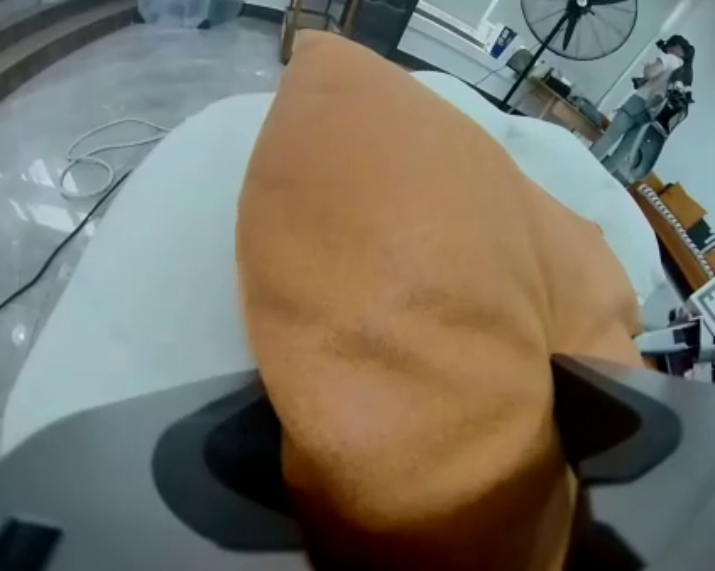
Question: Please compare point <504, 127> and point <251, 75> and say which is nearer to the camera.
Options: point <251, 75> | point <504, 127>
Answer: point <504, 127>

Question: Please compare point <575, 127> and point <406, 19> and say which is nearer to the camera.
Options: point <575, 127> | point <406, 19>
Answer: point <406, 19>

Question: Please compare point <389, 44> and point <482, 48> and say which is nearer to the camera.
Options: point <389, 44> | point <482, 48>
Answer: point <389, 44>

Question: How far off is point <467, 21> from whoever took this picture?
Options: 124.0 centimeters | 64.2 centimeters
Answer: 124.0 centimeters

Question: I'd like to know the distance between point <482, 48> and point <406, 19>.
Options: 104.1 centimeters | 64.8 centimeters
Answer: 104.1 centimeters

